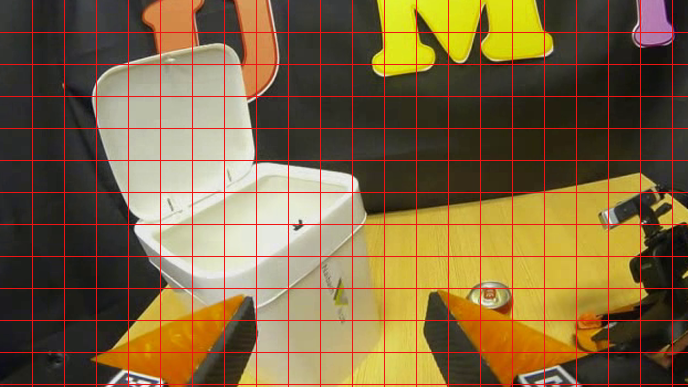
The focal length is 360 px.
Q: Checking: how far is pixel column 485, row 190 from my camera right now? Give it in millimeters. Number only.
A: 713
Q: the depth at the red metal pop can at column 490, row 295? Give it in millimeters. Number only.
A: 389
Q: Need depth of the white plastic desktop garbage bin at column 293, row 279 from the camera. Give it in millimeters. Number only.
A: 288
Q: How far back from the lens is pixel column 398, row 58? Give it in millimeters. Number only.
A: 578
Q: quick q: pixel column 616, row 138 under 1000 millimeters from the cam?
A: yes
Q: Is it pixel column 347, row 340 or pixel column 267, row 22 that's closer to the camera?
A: pixel column 347, row 340
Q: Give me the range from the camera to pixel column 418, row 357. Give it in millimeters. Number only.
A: 435
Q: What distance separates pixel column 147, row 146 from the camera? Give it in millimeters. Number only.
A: 331
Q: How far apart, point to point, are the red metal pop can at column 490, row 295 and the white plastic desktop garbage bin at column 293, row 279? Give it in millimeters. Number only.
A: 248
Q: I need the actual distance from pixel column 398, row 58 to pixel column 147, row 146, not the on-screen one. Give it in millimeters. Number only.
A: 451
